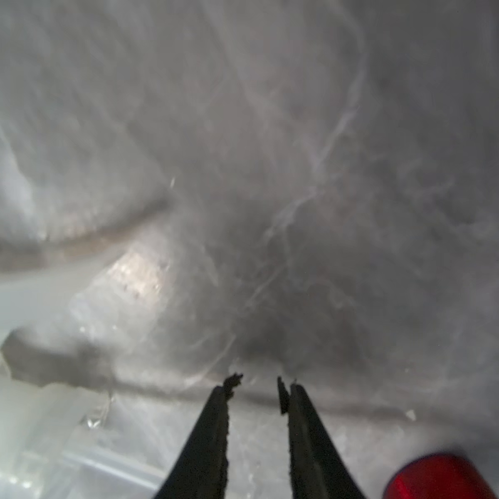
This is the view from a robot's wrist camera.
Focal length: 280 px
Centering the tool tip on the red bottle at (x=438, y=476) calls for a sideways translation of 0.078 meters to the right.
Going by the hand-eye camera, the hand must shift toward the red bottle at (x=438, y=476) down.
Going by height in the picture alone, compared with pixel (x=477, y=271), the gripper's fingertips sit lower.
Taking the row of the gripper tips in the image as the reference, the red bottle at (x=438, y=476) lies below it.
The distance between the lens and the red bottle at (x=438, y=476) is 0.117 meters.
